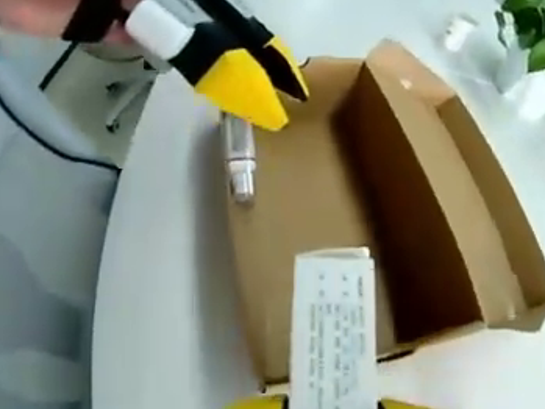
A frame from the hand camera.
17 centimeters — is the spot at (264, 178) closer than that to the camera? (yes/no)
no
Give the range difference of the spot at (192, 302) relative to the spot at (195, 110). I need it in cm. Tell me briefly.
Around -12.4 centimeters, I think.
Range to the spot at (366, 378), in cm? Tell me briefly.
It's roughly 8.5 centimeters from the lens.
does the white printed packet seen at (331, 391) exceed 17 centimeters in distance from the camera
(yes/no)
no
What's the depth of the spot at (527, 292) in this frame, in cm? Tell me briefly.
It's about 26.2 centimeters away.
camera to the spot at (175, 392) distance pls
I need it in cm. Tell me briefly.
21.9 centimeters, roughly.
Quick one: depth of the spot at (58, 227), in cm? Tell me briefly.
About 23.9 centimeters from the camera.
